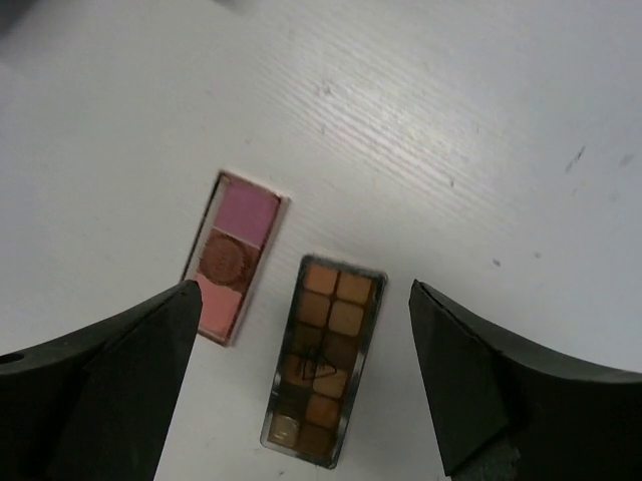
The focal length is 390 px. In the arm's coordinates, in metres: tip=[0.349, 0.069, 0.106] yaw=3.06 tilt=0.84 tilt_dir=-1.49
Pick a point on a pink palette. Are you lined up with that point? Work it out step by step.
Pink palette: pixel (234, 257)
Where the gripper would land if it went straight down: (337, 264)
Error right in the picture ≈ -0.064 m
Error up in the picture ≈ 0.003 m
Picture right, in the arm's axes = (cos(yaw), sin(yaw)) = (cos(3.06), sin(3.06)) = (-0.997, 0.082)
Picture up, in the arm's axes = (-sin(yaw), cos(yaw)) = (-0.082, -0.997)
Move = error right × picture right + error up × picture up = -0.064 × (-0.997, 0.082) + 0.003 × (-0.082, -0.997) = (0.064, -0.008) m
Goal = tip + move = (0.349, 0.069) + (0.064, -0.008) = (0.413, 0.061) m
Length of the move = √(0.064² + (-0.008)²) = 0.064 m
Lined up (within 0.02 m)? 0.064 ≥ 0.02, so no
